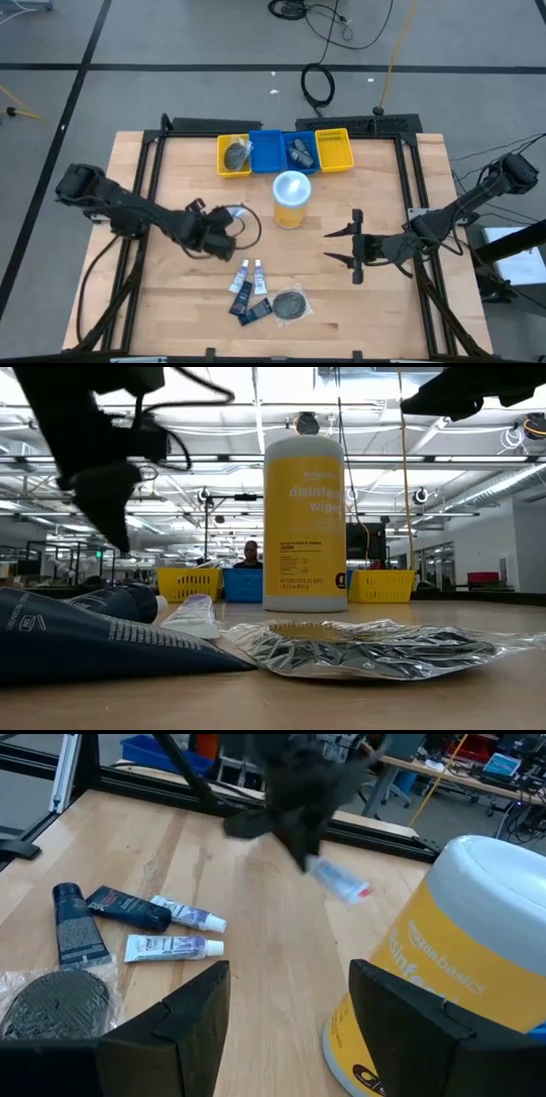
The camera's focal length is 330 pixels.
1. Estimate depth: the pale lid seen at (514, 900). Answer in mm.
The pale lid seen at (514, 900) lies at roughly 159 mm from the camera.
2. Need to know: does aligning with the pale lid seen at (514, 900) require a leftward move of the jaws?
No
